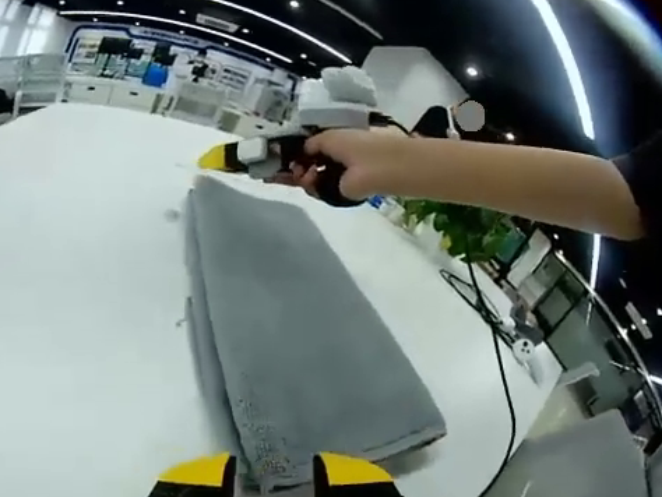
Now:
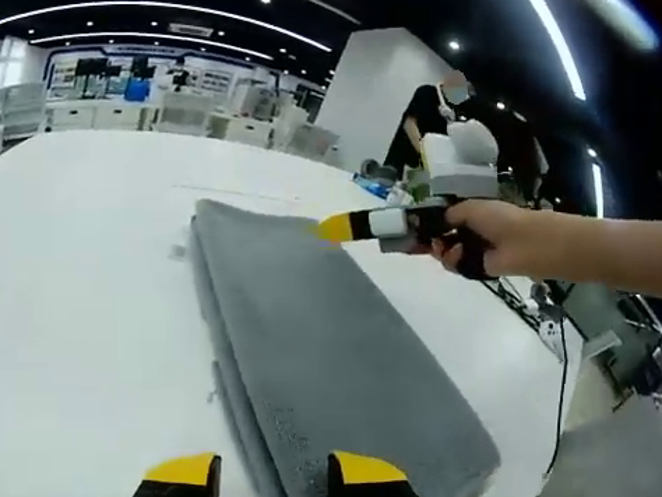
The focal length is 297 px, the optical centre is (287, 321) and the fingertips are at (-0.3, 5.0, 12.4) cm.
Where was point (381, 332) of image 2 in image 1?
[352, 320]
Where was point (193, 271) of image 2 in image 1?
[184, 237]
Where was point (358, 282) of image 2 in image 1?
[336, 272]
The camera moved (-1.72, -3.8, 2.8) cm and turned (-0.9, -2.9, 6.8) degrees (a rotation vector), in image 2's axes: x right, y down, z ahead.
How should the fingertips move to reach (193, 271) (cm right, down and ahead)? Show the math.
Match in image 1: (184, 237)
Lens distortion: too large to triangulate
Depth ~ 25.8 cm
Right of the camera ~ -8.6 cm
Down from the camera ~ -4.6 cm
Offset = (right, down, depth) - fingertips = (-8.6, -4.6, 25.8) - (-0.3, 5.0, 12.4) = (-8.3, -9.6, 13.4) cm
Would closing now pinch that exact spot? no
